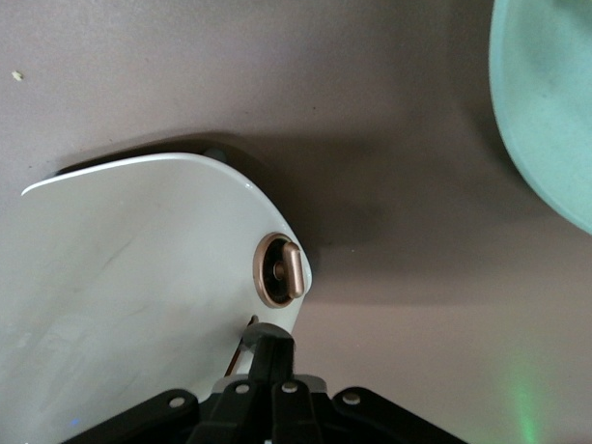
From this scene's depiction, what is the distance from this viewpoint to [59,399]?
0.121 meters

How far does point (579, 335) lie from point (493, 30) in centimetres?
20.8

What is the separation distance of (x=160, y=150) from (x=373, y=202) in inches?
5.07

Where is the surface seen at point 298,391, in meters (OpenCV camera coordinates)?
(0.001, 0.048, 0.106)

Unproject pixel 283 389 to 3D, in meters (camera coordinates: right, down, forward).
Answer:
(-0.004, 0.049, 0.108)

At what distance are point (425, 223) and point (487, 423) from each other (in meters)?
0.287

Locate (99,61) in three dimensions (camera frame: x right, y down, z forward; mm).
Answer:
(-100, -82, 190)

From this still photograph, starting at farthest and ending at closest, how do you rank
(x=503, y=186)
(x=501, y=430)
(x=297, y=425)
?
(x=501, y=430), (x=503, y=186), (x=297, y=425)

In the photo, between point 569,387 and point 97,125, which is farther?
point 569,387

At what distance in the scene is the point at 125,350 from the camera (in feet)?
0.438

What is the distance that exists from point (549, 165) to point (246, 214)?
0.130 m

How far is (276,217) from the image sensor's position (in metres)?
0.202

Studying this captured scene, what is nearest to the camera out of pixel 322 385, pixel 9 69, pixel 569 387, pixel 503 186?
pixel 322 385

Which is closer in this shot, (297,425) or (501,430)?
(297,425)

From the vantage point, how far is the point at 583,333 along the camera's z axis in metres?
0.223

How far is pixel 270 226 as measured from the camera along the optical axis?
198 millimetres

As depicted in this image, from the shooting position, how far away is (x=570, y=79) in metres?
0.124

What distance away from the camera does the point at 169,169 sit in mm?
188

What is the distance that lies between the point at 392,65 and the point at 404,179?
5.8 centimetres

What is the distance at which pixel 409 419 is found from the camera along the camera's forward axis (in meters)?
0.093

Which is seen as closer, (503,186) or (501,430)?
(503,186)

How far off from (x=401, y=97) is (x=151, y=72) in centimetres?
12.2

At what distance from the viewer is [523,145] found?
0.131 m
